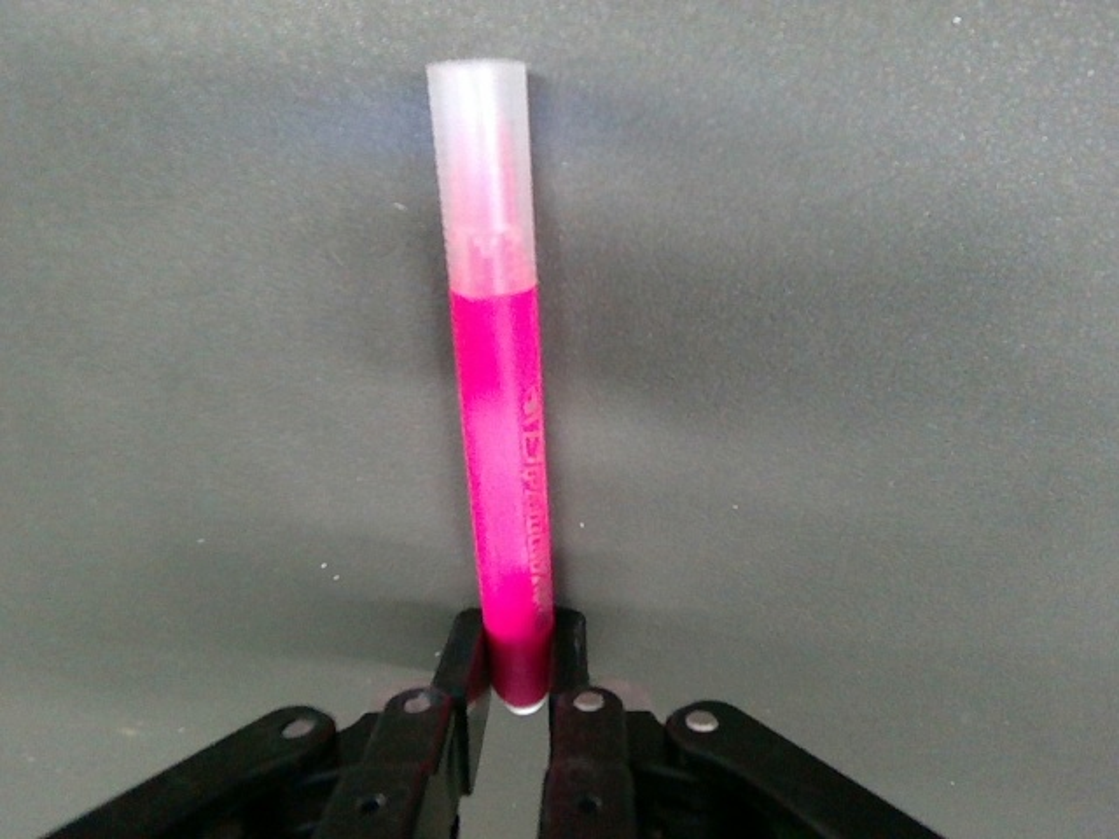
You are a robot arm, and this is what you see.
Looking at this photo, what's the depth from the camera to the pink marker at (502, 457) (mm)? 124
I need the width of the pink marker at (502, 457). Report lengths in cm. 1.5
